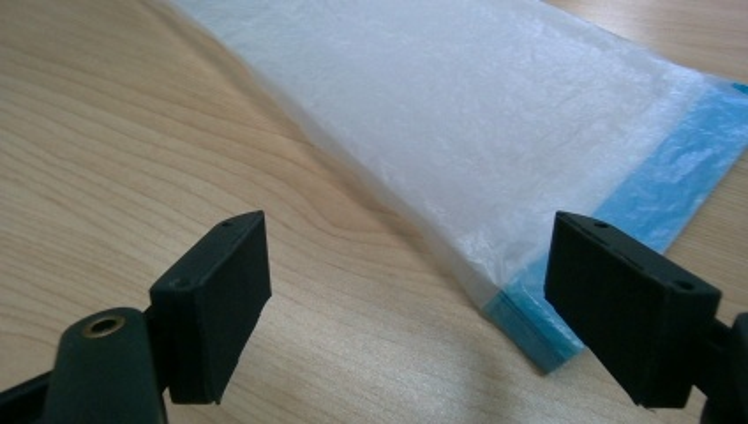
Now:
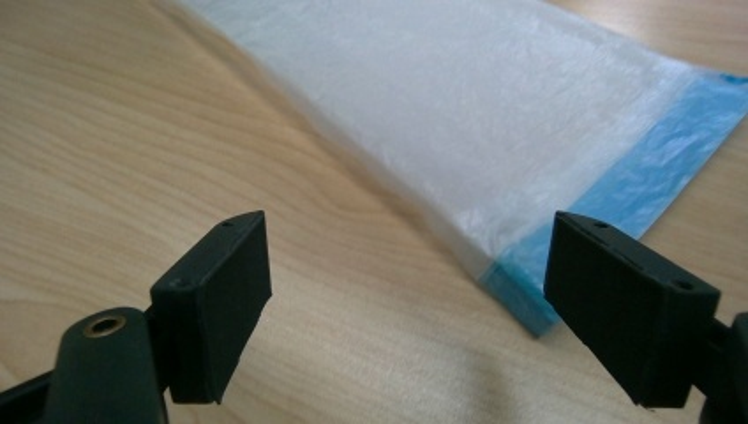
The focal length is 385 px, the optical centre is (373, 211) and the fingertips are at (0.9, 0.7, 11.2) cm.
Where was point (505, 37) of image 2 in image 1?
[508, 41]
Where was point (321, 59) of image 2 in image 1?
[316, 63]
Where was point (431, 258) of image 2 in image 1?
[432, 284]
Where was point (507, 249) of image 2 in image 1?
[514, 278]
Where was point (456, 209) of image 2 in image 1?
[459, 231]
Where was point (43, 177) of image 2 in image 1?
[14, 189]
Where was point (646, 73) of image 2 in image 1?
[656, 81]
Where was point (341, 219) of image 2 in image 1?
[335, 239]
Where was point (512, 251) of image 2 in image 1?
[520, 279]
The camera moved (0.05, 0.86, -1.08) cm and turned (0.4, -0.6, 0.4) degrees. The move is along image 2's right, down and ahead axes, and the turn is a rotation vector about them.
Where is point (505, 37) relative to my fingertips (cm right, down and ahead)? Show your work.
In image 1: (508, 41)
Lens distortion: small
Without the rotation = (508, 41) rotated by (-0.4, 0.6, -0.4) degrees = (511, 43)
Shift in x = 511 - 505 = 6 px, too small to triangulate
Depth by eye ~ 26.0 cm
Right of the camera = (x - centre x) * depth / focal length = (505 - 373) * 26.0 / 385 = 8.9 cm
Down from the camera = (y - centre y) * depth / focal length = (37 - 211) * 26.0 / 385 = -11.8 cm
From the fingertips = (right, down, depth) - fingertips = (8.9, -11.8, 26.0) - (0.9, 0.7, 11.2) = (8.0, -12.5, 14.8) cm
Between the fingers? no
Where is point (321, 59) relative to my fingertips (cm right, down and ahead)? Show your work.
In image 1: (316, 63)
Lens distortion: small
Without the rotation = (316, 63) rotated by (-0.4, 0.6, -0.4) degrees = (319, 67)
Shift in y = 67 - 59 = 8 px, too small to triangulate
Depth by eye ~ 24.4 cm
Right of the camera = (x - centre x) * depth / focal length = (321 - 373) * 24.4 / 385 = -3.3 cm
Down from the camera = (y - centre y) * depth / focal length = (59 - 211) * 24.4 / 385 = -9.6 cm
From the fingertips = (right, down, depth) - fingertips = (-3.3, -9.6, 24.4) - (0.9, 0.7, 11.2) = (-4.2, -10.3, 13.2) cm
Between the fingers? no
